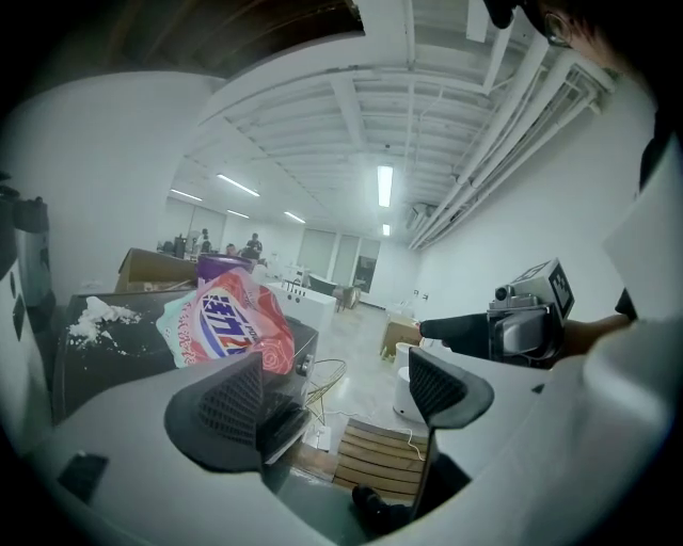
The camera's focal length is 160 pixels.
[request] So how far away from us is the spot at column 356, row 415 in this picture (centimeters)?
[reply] 123.8 cm.
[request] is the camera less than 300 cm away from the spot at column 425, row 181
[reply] Yep.
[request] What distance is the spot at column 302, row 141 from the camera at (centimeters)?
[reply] 178.3 cm.
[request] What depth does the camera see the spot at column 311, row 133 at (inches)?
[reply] 63.6 in.
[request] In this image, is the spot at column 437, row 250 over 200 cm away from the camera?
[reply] Yep.
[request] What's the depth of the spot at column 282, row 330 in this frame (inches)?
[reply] 11.0 in.
